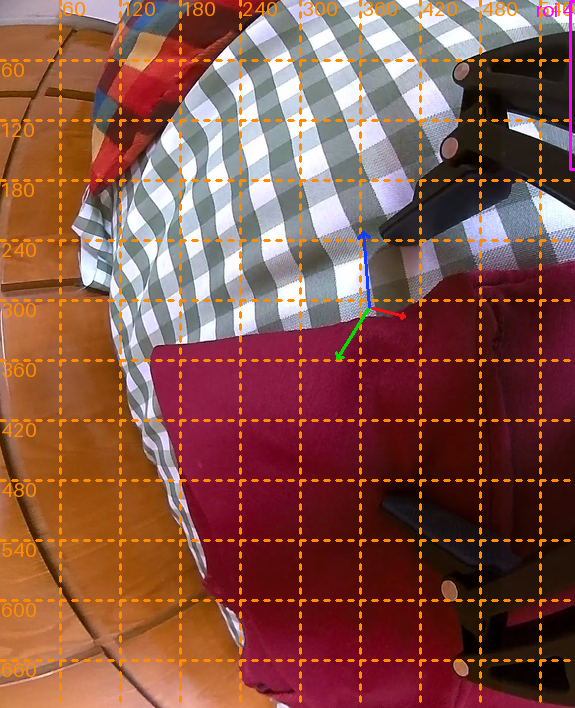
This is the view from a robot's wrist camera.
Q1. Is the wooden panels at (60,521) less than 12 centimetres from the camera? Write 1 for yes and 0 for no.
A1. 0

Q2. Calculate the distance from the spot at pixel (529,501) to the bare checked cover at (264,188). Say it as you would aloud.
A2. seventeen centimetres

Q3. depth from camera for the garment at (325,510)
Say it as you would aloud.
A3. eleven centimetres

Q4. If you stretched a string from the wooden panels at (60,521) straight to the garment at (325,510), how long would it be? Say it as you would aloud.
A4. twenty-eight centimetres

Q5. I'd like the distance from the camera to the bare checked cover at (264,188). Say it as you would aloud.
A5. fourteen centimetres

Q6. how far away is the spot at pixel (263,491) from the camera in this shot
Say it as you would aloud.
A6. thirteen centimetres

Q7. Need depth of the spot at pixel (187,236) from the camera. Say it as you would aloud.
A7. eighteen centimetres

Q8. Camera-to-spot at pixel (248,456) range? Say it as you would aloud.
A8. thirteen centimetres

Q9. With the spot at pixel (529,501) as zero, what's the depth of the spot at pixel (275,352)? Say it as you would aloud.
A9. five centimetres

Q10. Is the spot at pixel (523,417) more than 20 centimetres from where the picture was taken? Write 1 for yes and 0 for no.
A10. 0

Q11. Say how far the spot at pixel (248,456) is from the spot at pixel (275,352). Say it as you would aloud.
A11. five centimetres

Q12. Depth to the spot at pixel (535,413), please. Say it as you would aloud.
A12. seven centimetres

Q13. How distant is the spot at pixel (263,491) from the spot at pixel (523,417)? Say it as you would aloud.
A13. eleven centimetres

